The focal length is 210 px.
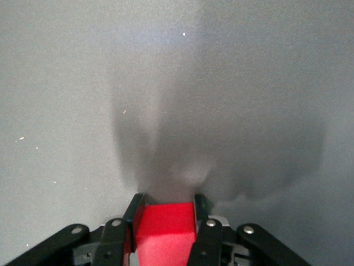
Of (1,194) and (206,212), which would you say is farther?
(1,194)

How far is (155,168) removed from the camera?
148 mm

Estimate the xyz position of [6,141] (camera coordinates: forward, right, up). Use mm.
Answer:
(152, -124, -6)

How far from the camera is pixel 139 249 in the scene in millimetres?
118

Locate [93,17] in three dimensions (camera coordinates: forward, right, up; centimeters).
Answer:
(12.6, -5.0, 6.9)

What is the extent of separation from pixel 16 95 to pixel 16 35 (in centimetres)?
3.8

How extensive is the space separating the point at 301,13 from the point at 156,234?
146 millimetres

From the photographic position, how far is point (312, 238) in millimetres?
152

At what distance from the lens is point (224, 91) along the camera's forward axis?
131 millimetres

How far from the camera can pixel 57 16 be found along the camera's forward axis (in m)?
0.128

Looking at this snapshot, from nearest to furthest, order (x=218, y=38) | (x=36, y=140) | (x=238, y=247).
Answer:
(x=238, y=247) < (x=218, y=38) < (x=36, y=140)

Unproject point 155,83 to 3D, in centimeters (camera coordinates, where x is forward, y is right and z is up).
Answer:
(13.3, -1.4, 3.1)

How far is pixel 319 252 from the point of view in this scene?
15.4 cm

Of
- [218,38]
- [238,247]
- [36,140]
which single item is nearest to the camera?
[238,247]

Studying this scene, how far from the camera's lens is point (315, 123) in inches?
5.18

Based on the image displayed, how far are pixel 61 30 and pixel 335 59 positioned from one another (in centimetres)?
16.3

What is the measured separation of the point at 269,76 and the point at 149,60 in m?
0.073

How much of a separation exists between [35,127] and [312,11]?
187 mm

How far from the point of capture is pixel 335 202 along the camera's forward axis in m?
0.143

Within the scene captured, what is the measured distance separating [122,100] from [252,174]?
99mm

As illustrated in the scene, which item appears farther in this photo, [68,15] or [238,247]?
[68,15]

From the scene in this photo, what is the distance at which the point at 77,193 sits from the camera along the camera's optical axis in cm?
15.8

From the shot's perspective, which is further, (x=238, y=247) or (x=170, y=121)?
(x=170, y=121)
